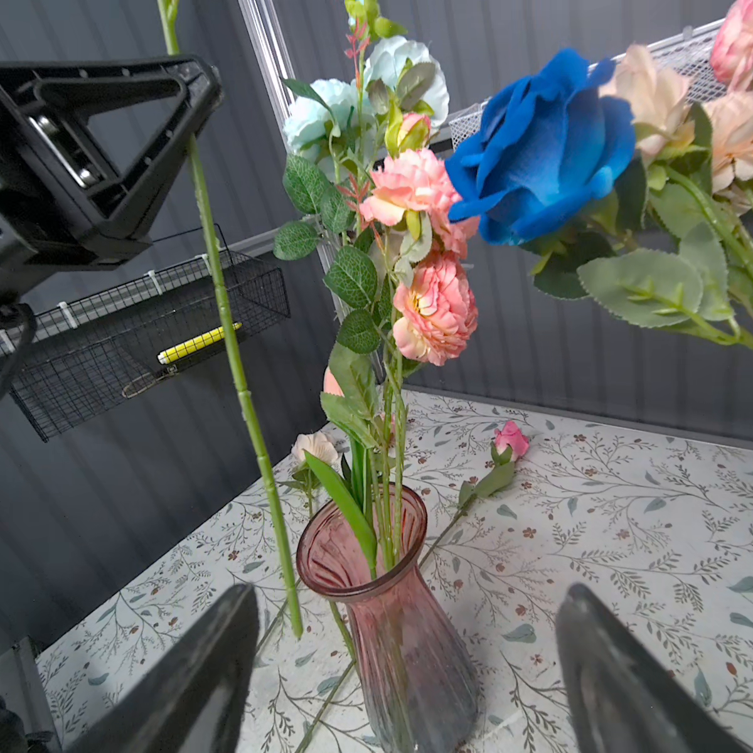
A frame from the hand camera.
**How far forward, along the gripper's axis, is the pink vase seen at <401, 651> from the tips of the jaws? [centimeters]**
~12.8cm

